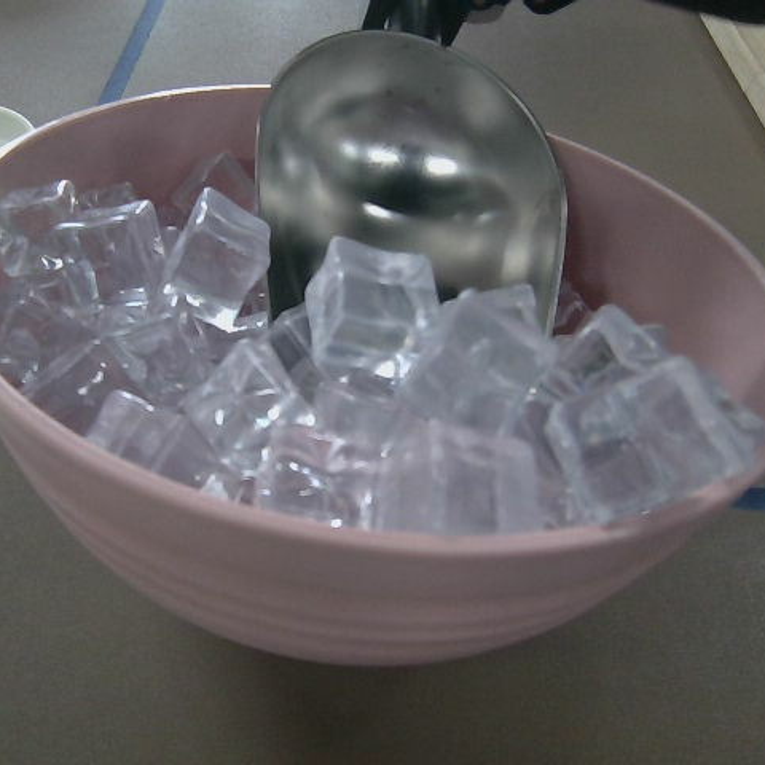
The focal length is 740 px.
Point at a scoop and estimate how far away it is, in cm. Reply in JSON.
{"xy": [396, 144], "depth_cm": 22.4}
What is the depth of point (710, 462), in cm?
13.3
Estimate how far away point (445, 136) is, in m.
0.225
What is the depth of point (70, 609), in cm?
22.4
